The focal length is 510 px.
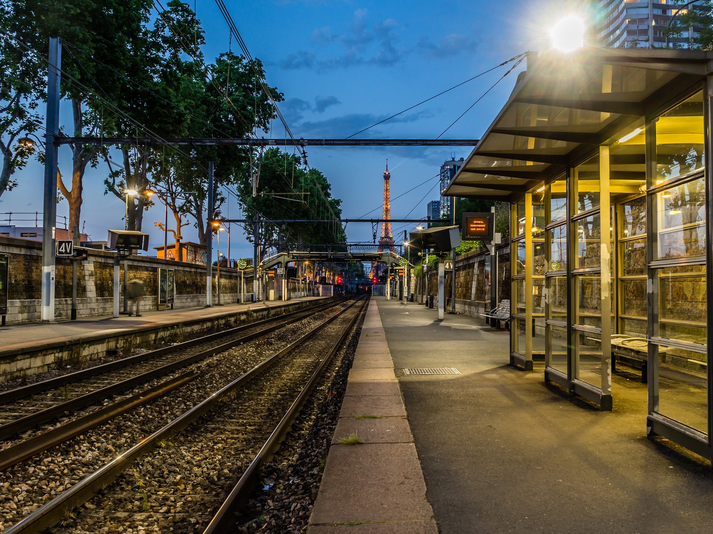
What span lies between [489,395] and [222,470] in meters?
3.34

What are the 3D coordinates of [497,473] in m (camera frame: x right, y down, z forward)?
(1.02, 1.49, 3.69)

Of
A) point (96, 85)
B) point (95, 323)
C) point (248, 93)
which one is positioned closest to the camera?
point (95, 323)

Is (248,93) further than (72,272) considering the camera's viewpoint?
Yes

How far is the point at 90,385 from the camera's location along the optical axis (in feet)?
28.0

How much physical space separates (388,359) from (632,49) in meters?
6.84

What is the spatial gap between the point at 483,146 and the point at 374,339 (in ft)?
25.9

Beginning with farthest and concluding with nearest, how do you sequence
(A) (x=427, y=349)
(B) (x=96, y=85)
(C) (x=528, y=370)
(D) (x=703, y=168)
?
1. (B) (x=96, y=85)
2. (A) (x=427, y=349)
3. (C) (x=528, y=370)
4. (D) (x=703, y=168)

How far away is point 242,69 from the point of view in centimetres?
3450

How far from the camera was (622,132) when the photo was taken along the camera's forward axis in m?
5.27

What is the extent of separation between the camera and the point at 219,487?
167 inches

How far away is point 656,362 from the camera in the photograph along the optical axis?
4463mm

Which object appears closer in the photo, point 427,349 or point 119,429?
point 119,429

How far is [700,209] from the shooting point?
4.00 metres

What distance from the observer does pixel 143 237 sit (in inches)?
754

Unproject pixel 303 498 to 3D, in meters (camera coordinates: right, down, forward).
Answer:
(-0.40, 1.75, 3.84)

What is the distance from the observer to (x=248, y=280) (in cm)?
4407

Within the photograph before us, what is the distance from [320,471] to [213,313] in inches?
782

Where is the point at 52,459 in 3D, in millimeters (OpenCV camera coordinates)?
(-2918, 1848, 4827)

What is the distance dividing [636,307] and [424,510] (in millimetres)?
6747

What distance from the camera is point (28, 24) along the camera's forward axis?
19.9 meters

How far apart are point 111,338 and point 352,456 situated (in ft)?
34.2

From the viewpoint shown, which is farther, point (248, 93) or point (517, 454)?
point (248, 93)
